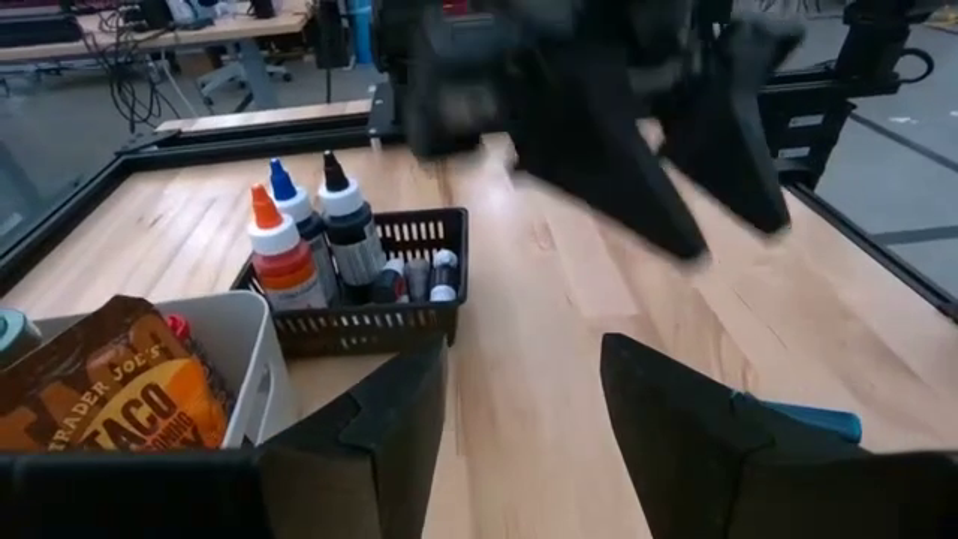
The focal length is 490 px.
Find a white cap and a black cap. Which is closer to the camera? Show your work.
White cap: pixel (274, 240), depth ≈ 28.6 cm
Black cap: pixel (337, 181), depth ≈ 31.7 cm
Depths: 28.6 < 31.7
Closer: white cap
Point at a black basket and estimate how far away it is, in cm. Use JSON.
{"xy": [357, 330], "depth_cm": 30.7}
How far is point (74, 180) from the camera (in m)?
2.461
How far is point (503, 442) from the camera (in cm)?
27.4
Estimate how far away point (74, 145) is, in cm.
283.2
